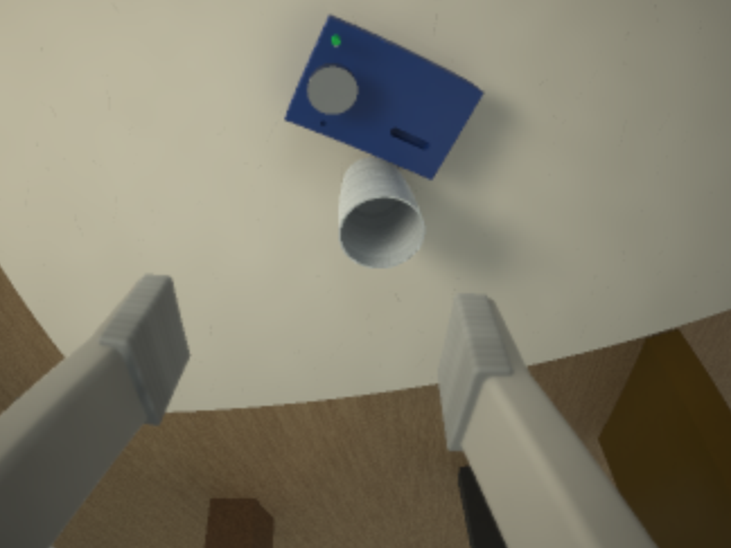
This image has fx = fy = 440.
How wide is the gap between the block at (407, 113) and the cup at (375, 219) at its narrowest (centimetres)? 0.6 cm
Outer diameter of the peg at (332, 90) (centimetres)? 3.5 cm
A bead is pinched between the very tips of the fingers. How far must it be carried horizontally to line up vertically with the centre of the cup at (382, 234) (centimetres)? 11.4 cm
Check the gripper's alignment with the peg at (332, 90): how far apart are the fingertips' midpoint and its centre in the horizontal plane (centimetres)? 1.0 cm
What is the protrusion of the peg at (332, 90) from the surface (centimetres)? 1.5 cm
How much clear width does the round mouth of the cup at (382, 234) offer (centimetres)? 6.1 cm
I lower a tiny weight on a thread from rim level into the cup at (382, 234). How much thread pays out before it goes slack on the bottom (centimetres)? 7.5 cm
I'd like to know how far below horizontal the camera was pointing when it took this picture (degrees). 51°
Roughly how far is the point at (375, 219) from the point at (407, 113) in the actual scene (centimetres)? 10.7 cm
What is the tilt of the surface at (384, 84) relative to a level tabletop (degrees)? 0°
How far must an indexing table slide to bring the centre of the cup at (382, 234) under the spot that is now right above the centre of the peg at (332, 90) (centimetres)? 10.5 cm
